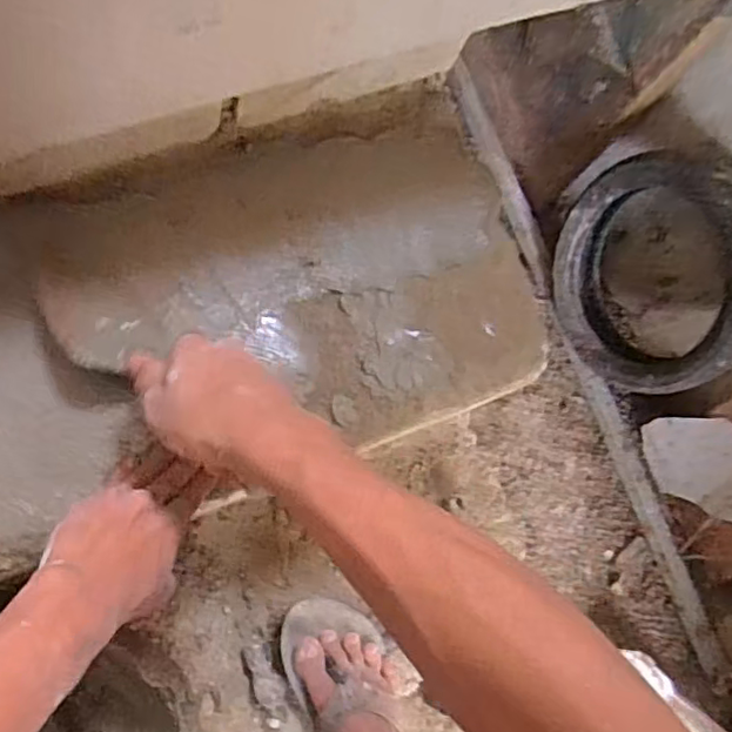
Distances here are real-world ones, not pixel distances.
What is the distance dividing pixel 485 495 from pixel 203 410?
544mm

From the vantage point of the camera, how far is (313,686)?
699 mm

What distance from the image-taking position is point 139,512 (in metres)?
0.455

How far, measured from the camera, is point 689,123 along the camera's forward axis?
60.87 inches

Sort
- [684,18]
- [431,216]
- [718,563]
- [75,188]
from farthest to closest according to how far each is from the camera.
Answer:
[718,563], [684,18], [431,216], [75,188]

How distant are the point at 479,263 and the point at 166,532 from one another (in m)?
0.357

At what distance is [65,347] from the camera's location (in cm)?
50.8

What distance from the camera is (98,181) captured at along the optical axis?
577 mm

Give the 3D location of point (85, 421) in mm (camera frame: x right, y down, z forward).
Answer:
(-227, 45, 538)

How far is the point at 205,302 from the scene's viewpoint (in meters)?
0.590

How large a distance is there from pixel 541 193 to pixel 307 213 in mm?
1367

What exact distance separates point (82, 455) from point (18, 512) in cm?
6.8

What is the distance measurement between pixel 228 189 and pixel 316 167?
0.081 metres

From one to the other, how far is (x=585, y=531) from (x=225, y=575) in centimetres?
118.0

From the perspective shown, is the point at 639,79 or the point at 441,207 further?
the point at 639,79

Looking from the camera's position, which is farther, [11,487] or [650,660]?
[650,660]

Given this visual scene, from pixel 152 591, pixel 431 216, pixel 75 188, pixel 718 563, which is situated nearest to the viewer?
pixel 152 591

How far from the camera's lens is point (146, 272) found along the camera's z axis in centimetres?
57.9

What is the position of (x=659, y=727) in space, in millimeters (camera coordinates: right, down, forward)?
(123, 153, 284)

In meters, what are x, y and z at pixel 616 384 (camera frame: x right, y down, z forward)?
(0.579, 0.064, 1.748)

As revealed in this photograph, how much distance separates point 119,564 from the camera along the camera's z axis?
0.423 m

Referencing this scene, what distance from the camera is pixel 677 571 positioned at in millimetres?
1688

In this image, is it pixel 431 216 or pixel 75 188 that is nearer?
pixel 75 188
